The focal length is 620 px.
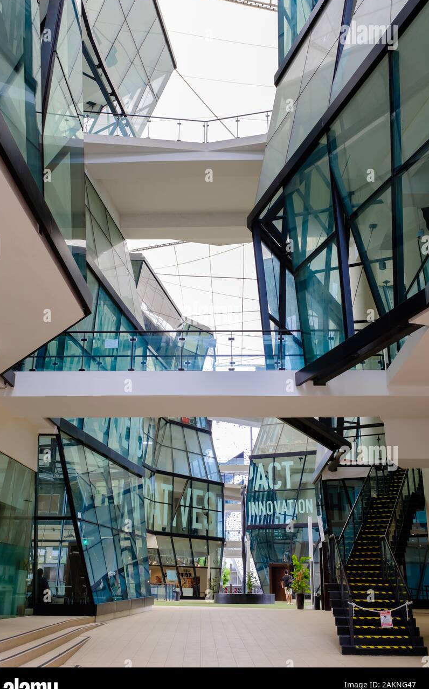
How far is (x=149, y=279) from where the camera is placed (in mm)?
33798

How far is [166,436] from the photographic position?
39071 millimetres

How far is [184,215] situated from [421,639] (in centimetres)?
1751

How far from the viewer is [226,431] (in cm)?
6800

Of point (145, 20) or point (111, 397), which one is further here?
point (145, 20)

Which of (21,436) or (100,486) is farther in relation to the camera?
(100,486)

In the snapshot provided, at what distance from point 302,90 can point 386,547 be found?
11373 millimetres

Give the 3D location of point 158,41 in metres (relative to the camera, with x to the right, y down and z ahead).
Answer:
(-2.39, -12.96, 26.27)

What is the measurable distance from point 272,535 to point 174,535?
577cm

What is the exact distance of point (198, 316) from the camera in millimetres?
43451

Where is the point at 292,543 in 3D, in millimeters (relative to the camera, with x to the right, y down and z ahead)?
(4448, 11376, 35285)

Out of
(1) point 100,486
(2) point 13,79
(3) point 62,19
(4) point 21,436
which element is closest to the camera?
(2) point 13,79

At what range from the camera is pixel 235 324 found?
43913 mm

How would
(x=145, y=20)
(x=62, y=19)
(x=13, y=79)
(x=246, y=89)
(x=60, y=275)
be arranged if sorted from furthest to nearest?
(x=246, y=89), (x=145, y=20), (x=62, y=19), (x=60, y=275), (x=13, y=79)

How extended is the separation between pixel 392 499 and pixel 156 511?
742 inches

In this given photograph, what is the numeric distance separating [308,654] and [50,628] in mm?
5460

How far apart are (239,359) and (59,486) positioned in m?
7.05

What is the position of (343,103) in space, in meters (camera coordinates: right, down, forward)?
(2.47, -4.60, 11.78)

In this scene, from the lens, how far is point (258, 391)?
1337 cm

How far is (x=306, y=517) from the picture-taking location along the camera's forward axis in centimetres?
3563

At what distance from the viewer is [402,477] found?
19367mm

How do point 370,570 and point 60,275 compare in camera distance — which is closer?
point 60,275

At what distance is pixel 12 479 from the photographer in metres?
15.4
